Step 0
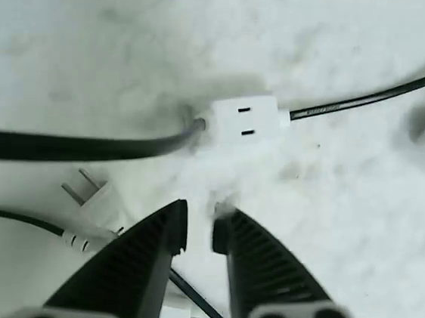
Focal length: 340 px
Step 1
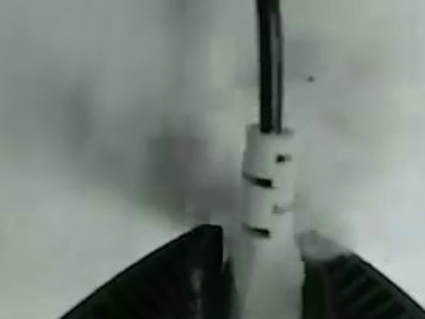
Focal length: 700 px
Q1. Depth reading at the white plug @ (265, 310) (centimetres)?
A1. ~11.1 centimeters.

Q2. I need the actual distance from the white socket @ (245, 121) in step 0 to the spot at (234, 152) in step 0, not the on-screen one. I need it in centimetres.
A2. ~1.9 centimeters.

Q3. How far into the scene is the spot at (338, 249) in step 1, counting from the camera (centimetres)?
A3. ~12.8 centimeters.

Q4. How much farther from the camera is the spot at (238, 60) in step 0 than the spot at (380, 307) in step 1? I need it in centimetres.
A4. 8.8 centimeters.

